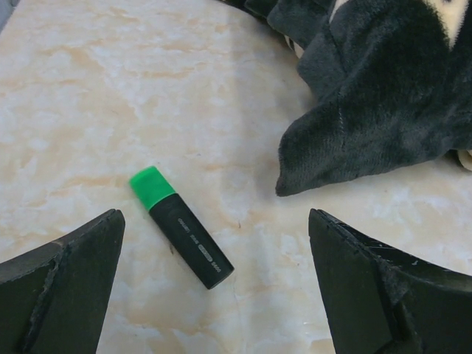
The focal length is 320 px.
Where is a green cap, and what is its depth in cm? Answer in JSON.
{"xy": [152, 188], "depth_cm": 24.7}
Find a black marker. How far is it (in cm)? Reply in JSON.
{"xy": [181, 226], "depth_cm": 23.2}
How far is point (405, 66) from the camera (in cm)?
18.3
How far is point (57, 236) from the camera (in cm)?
23.7
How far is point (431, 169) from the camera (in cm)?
29.9
